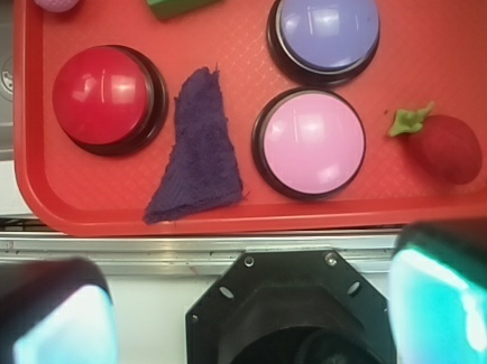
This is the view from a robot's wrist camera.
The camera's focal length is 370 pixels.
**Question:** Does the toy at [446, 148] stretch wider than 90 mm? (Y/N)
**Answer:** N

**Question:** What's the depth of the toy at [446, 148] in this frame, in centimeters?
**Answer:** Maybe 25.9 cm.

